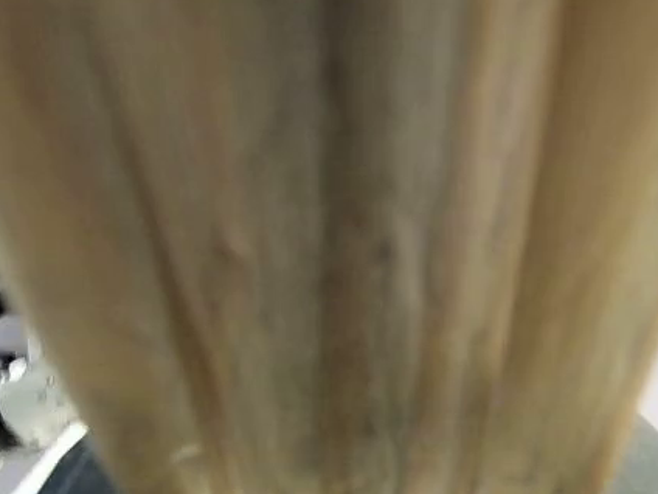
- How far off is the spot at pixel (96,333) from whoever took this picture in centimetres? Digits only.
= 4.7
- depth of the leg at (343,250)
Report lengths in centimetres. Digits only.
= 4.3
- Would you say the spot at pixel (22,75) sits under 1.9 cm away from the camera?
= No.
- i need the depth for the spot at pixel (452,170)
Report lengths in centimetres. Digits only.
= 4.0
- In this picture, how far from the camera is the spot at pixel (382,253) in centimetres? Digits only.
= 4.2
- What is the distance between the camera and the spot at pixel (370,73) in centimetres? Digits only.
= 3.8
